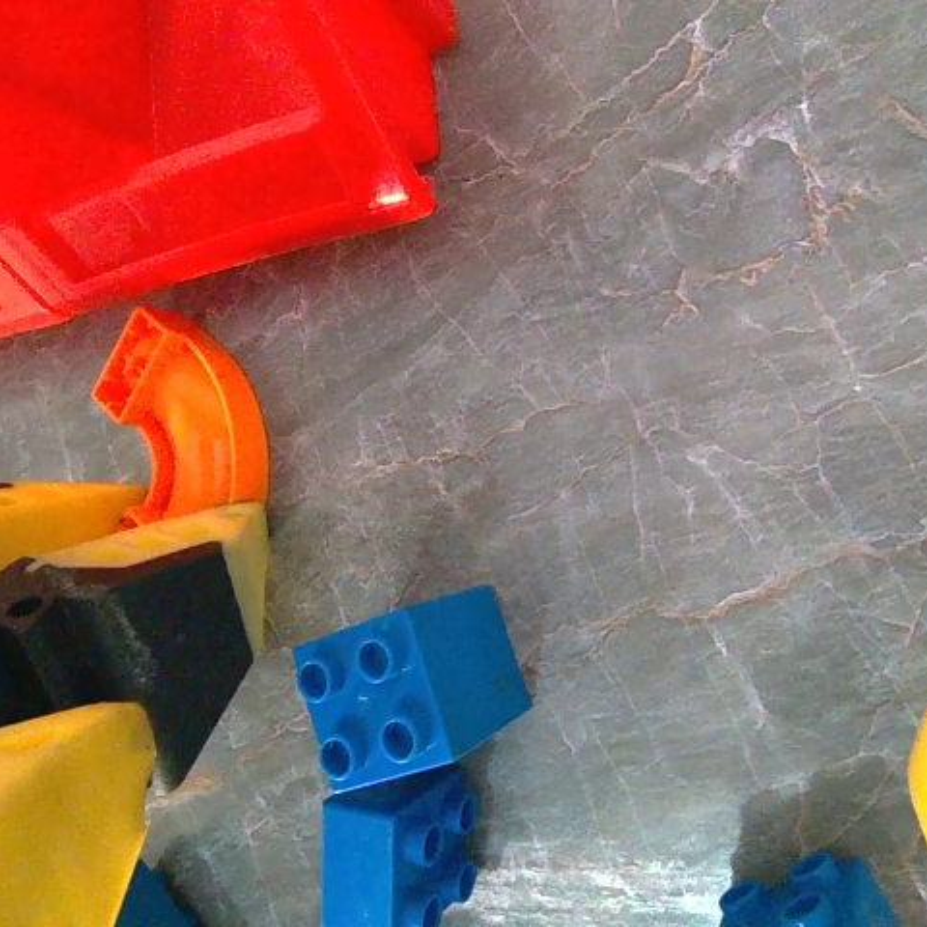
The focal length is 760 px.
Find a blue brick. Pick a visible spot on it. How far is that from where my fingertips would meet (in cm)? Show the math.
Where the fingertips would meet: at (534, 741), depth ≈ 9.3 cm
Blue brick: at (404, 690), depth ≈ 15.6 cm
Forward = object depth − fingertip depth = 15.6 − 9.3 = 6.3 cm
Right of the fingertips ≈ -2.7 cm
Down from the fingertips ≈ 1.3 cm
Total distance = √(forward² + right² + down²) = √(6.3² + (-2.7)² + 1.3²) = 7.0 cm
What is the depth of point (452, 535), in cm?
19.1
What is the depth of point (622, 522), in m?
0.17
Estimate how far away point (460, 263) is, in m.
0.19
